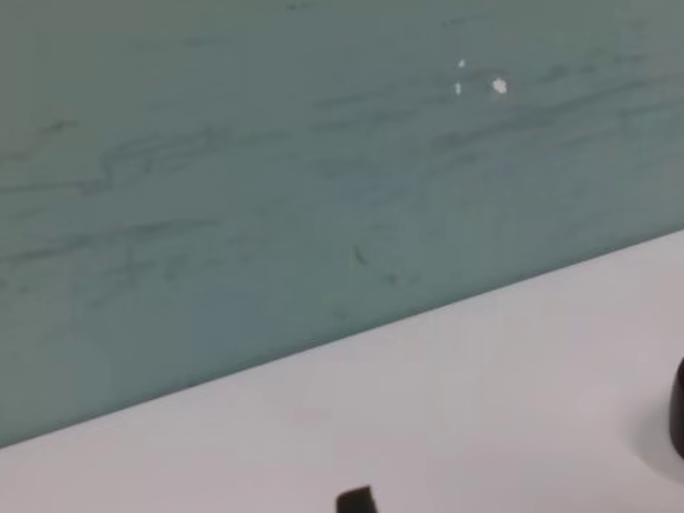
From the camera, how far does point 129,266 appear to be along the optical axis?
1.605ft

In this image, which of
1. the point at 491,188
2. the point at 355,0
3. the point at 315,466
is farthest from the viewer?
the point at 491,188

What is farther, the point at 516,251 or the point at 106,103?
the point at 516,251

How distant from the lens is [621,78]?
552 millimetres

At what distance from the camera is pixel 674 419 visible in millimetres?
349

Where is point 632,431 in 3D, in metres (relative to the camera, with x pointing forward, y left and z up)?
(0.373, -0.124, -0.075)

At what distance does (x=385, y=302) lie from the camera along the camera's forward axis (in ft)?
1.779

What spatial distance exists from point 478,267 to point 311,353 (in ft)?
0.396

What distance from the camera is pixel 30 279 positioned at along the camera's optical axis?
0.475 metres

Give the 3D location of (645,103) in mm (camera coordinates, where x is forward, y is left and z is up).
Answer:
(561, -190, 95)

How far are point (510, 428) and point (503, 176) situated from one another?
19.7 cm

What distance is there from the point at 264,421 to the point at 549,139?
24.8cm

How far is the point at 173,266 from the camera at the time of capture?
49.6 cm

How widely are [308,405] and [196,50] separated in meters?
0.196

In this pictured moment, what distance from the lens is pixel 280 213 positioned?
0.507 metres

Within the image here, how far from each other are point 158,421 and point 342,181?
171mm

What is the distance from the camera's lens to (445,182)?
0.534 meters

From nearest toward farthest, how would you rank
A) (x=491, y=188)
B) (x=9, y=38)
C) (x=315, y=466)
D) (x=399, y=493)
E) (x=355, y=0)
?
1. (x=399, y=493)
2. (x=315, y=466)
3. (x=9, y=38)
4. (x=355, y=0)
5. (x=491, y=188)

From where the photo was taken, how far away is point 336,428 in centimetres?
43.1

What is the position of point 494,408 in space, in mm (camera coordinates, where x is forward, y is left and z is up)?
(417, -73, -72)

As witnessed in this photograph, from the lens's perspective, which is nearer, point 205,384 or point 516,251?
point 205,384

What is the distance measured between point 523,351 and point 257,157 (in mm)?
181

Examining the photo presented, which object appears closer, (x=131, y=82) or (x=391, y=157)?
(x=131, y=82)
